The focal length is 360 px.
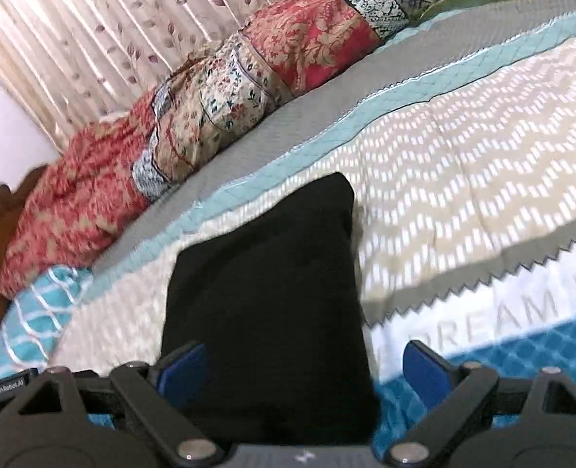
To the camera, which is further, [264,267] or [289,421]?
[264,267]

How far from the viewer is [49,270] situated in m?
0.89

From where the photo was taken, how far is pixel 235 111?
2.396 feet

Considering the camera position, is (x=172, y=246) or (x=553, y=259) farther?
(x=172, y=246)

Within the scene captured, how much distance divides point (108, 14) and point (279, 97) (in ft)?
3.29

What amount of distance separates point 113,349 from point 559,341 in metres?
0.52

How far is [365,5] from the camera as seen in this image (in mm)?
613

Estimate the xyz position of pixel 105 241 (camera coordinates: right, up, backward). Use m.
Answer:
(-0.495, -0.012, -0.899)

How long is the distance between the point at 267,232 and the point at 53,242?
96.9 cm

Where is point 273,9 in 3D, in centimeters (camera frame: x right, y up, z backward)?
(-4.2, 59.7, -83.6)

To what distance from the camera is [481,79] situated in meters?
0.36

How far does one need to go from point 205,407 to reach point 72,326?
697 millimetres

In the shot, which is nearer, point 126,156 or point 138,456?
point 138,456

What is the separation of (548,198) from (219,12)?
1.32 metres

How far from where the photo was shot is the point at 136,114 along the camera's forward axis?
43.19 inches

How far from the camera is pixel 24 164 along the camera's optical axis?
4.201 feet

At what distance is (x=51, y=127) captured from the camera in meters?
1.39

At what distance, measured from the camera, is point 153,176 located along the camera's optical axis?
2.688 feet

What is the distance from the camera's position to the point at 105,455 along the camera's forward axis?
4.8 cm

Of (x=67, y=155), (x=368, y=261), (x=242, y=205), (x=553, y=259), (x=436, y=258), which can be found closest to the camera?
(x=553, y=259)

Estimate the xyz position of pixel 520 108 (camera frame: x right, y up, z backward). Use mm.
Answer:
(214, 122, -275)

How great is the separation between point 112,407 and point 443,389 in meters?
0.09

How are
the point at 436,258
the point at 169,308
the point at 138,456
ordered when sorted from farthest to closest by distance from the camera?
the point at 169,308 → the point at 436,258 → the point at 138,456
